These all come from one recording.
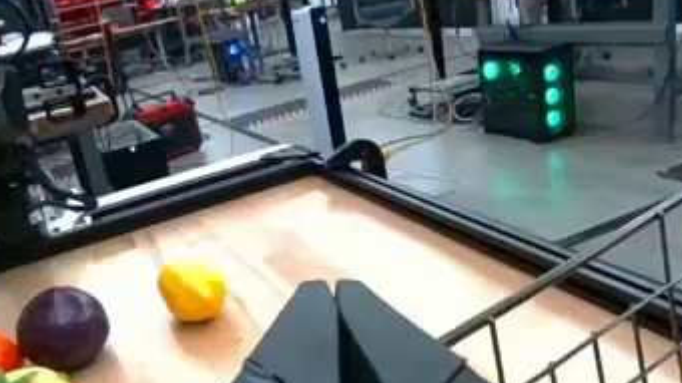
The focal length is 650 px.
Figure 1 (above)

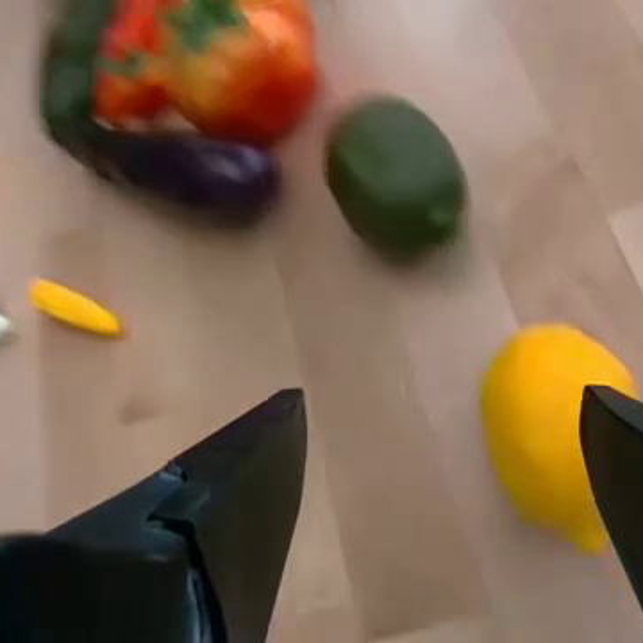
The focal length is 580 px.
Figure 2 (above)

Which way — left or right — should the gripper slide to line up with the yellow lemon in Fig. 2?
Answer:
right
